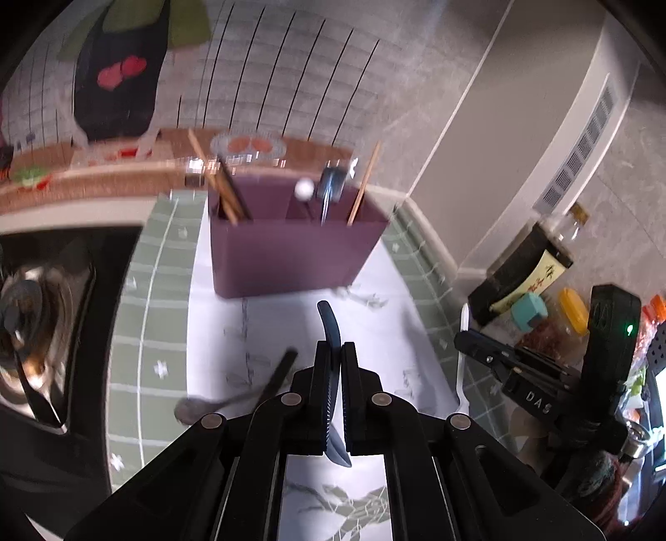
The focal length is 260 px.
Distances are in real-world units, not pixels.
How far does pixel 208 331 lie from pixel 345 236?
17.1 cm

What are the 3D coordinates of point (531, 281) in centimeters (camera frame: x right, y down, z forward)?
(30.0, 0.0, 30.5)

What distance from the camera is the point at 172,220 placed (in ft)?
1.013

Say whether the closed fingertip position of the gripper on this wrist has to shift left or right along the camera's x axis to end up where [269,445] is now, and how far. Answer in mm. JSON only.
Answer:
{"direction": "left", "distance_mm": 17}

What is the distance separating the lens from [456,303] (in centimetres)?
35.5

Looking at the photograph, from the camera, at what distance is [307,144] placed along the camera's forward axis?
355mm

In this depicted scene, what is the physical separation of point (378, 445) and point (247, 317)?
0.737 feet

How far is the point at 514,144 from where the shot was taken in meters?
0.255

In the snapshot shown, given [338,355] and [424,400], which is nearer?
[338,355]

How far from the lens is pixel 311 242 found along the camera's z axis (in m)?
0.247

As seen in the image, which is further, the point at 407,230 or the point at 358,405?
the point at 407,230

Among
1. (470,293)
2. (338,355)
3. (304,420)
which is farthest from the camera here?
(470,293)

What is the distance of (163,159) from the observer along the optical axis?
0.296m

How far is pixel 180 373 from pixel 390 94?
0.454 metres

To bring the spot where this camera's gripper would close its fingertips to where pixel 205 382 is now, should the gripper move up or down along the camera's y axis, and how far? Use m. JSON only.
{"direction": "down", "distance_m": 0.059}

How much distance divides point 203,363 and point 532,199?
0.467 meters

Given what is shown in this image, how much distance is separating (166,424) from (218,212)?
0.648 feet

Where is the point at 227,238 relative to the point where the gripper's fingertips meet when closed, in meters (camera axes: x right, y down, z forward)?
(-0.090, -0.071, 0.072)

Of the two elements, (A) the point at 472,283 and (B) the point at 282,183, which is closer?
(B) the point at 282,183

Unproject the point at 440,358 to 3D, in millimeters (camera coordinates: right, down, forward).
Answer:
(144, 105, 315)

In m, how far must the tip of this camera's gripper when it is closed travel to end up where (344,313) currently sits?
0.181

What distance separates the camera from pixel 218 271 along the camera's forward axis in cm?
23.3

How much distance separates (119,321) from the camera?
0.192 meters

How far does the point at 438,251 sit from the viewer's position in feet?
1.296

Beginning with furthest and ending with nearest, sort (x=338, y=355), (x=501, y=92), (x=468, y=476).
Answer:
(x=501, y=92), (x=338, y=355), (x=468, y=476)

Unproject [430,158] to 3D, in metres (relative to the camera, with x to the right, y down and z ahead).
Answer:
(0.182, -0.232, 0.418)

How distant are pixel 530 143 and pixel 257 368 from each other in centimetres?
43.4
